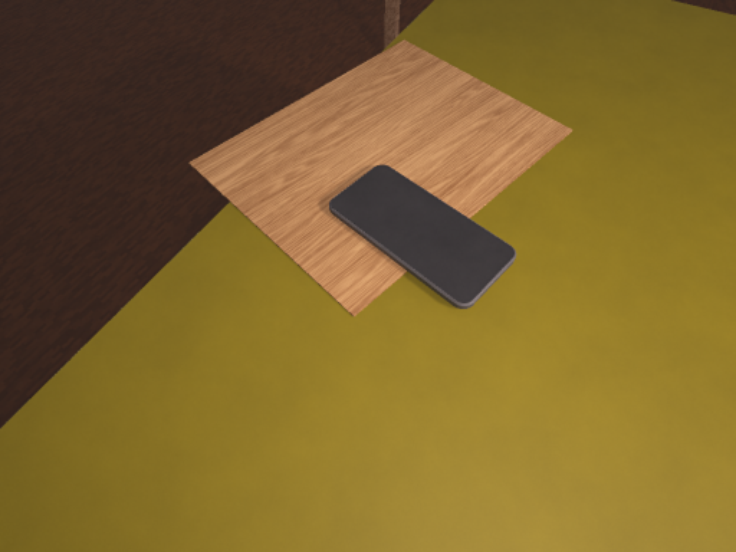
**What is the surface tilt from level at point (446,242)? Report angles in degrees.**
0

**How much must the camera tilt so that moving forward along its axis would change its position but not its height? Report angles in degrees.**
57

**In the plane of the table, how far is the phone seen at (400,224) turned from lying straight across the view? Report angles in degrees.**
44

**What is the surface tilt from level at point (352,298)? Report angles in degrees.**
0

